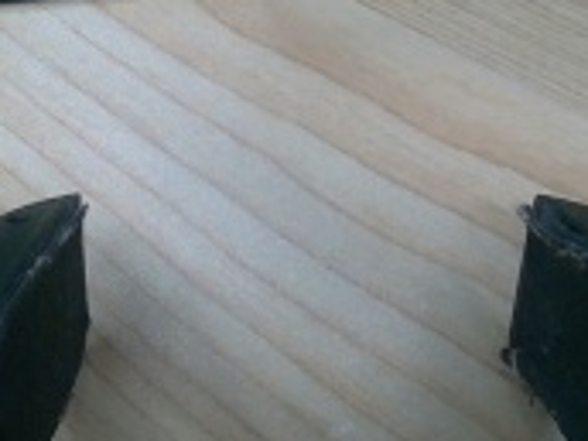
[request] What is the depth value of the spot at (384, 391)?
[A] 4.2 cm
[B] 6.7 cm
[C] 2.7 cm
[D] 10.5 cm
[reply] D
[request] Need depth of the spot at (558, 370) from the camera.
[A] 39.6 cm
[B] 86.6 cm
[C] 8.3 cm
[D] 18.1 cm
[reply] C
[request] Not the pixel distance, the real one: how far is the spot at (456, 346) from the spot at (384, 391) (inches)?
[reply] 0.5 in
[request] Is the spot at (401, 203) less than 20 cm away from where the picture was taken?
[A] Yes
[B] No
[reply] A
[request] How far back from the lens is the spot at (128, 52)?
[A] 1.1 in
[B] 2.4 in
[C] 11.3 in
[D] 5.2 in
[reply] D
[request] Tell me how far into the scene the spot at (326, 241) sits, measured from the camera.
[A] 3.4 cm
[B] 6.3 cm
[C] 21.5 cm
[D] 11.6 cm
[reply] D
